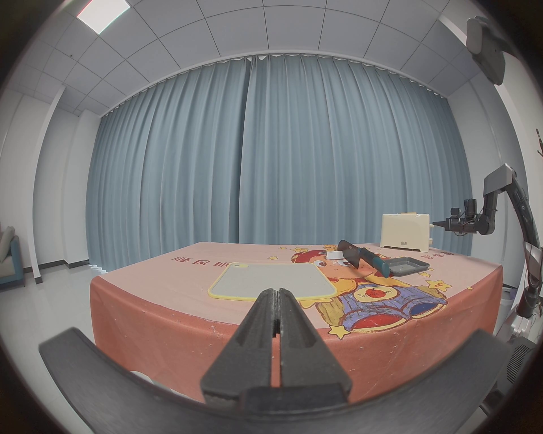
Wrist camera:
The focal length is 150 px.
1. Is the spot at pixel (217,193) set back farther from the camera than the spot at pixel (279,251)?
Yes
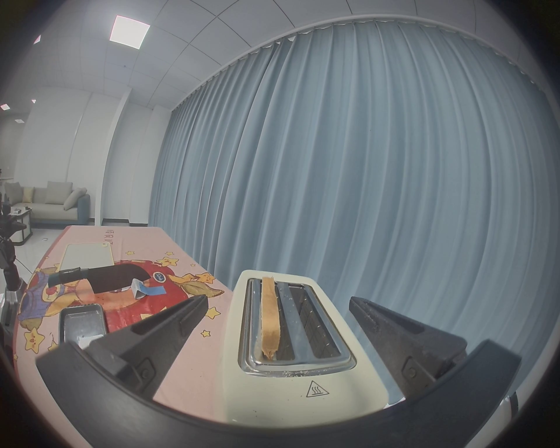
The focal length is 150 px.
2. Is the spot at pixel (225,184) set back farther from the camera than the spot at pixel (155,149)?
No
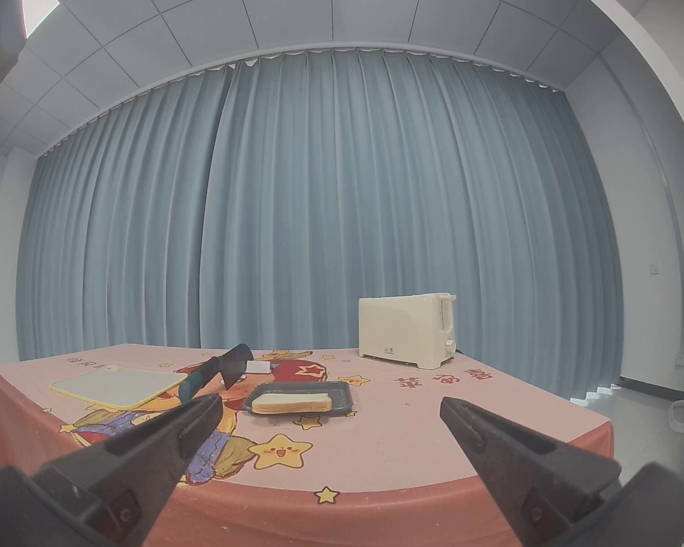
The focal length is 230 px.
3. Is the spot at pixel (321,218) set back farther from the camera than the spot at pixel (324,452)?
Yes
